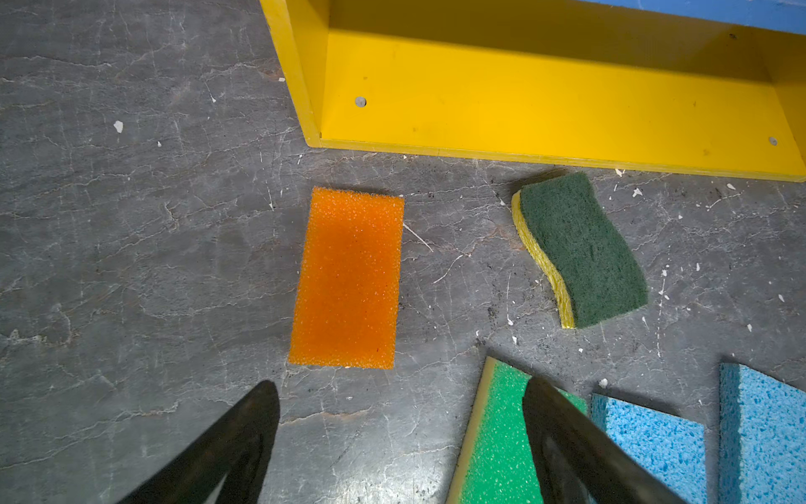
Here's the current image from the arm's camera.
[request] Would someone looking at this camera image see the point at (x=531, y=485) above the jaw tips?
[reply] No.
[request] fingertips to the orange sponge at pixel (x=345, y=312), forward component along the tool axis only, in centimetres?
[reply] Close to 8.6 cm.
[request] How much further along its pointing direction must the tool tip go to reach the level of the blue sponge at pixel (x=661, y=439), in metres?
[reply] 0.055 m.
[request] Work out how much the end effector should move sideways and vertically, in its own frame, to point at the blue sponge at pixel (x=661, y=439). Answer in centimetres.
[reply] To center the blue sponge at pixel (x=661, y=439) on the tool axis, the gripper moves 18.2 cm to the right and 11.7 cm down.
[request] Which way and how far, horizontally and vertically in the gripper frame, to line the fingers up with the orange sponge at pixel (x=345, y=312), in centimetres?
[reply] The gripper should go 3.8 cm to the left and 3.7 cm down.
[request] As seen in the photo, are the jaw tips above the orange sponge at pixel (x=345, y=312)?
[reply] No.
